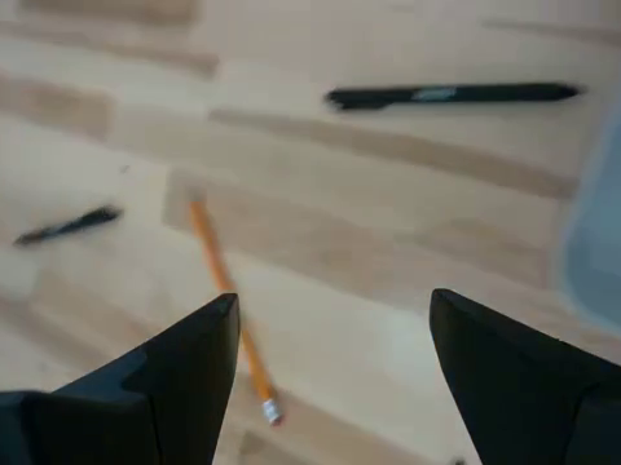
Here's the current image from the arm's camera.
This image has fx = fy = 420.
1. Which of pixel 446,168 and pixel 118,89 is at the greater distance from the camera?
pixel 118,89
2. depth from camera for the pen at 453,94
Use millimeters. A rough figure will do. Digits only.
246
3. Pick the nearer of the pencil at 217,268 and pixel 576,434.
pixel 576,434
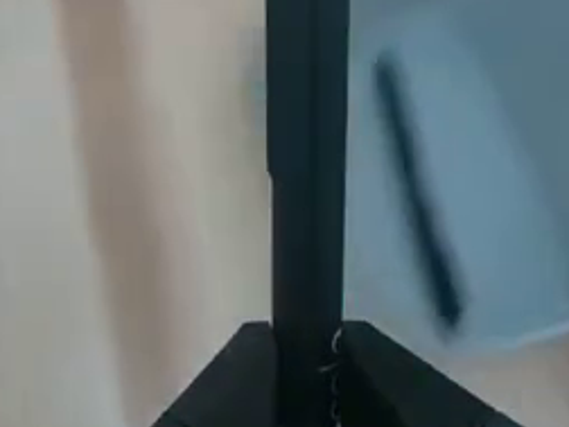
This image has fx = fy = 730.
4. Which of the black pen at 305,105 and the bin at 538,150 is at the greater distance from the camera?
bin
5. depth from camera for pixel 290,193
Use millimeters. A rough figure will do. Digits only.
98
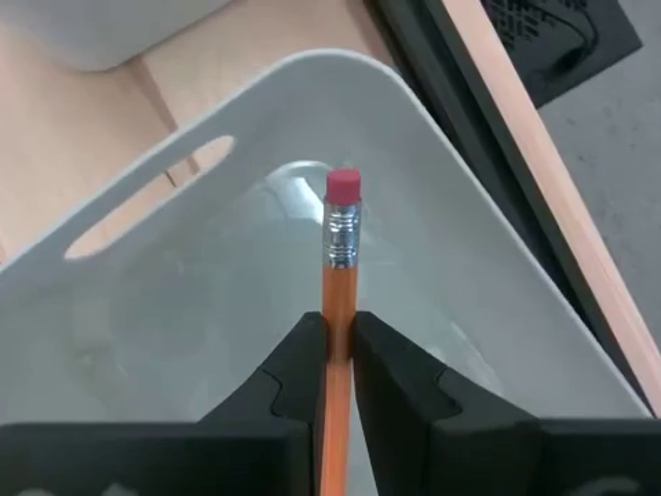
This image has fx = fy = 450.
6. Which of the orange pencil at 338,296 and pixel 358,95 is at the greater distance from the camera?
pixel 358,95
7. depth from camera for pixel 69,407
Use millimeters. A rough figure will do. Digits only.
171
